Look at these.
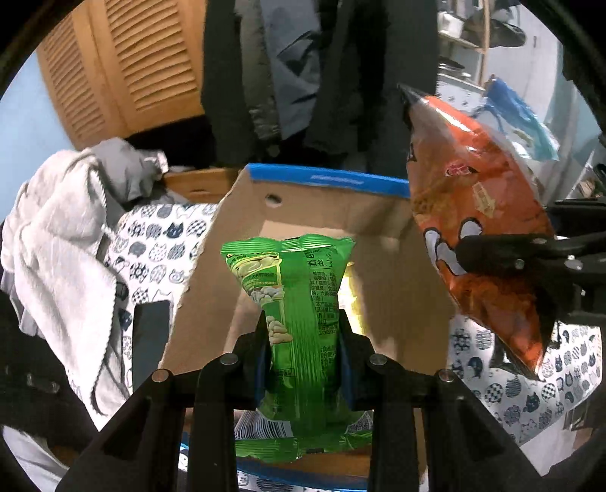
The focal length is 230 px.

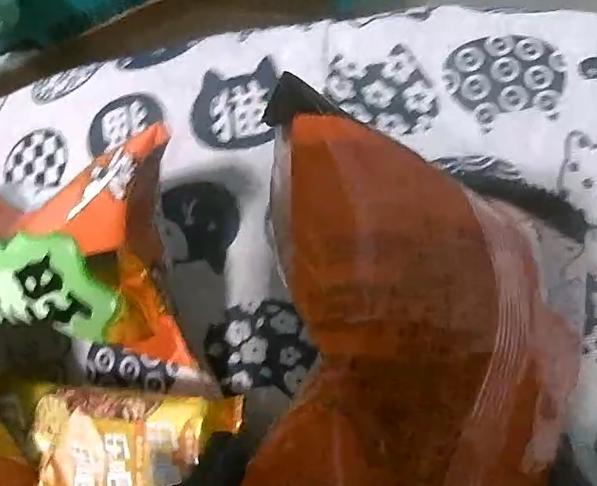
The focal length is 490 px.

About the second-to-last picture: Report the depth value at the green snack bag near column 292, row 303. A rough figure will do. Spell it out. ten centimetres
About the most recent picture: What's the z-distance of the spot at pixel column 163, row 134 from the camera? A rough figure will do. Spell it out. twelve centimetres
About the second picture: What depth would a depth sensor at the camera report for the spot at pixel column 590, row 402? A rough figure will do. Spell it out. thirteen centimetres
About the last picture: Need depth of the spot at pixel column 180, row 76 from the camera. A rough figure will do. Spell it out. eighteen centimetres
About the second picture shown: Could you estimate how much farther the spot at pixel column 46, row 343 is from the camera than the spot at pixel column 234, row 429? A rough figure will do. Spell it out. four centimetres
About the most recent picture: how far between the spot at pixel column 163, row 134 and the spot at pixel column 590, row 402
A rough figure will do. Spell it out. fifteen centimetres
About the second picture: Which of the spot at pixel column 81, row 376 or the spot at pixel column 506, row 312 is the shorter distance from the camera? the spot at pixel column 506, row 312
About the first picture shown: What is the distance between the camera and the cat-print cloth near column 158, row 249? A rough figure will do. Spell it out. thirty-six centimetres
